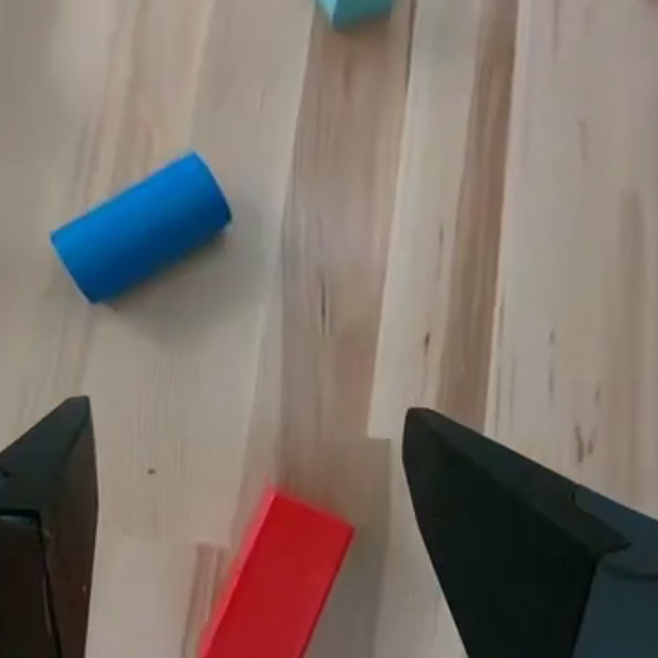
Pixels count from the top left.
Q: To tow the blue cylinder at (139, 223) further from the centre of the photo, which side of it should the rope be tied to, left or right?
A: left
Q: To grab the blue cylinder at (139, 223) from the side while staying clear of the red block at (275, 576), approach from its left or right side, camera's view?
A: left
